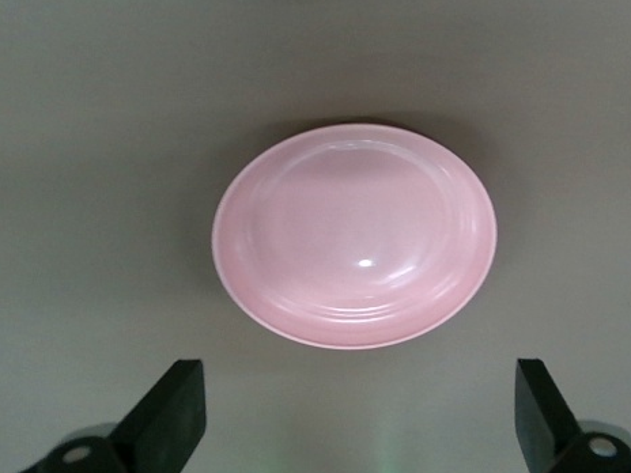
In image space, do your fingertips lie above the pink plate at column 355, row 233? No.
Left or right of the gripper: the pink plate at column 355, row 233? I'd say left.
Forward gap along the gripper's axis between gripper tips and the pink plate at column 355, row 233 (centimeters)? About 22.8 centimetres, forward only.
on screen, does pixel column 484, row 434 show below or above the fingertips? In the photo, pixel column 484, row 434 is below the fingertips.
